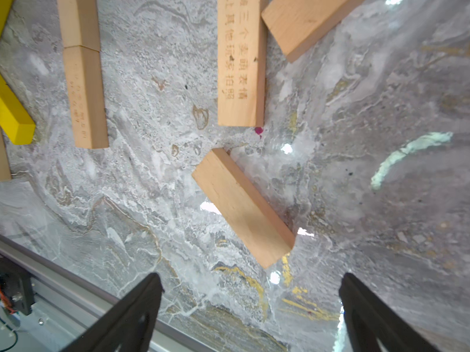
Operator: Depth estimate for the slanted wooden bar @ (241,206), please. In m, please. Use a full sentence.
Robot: Measured from the camera, the slanted wooden bar @ (241,206) is 0.123m away.
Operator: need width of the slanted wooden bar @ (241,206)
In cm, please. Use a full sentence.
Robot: Width-wise, the slanted wooden bar @ (241,206) comes in at 2.7cm.
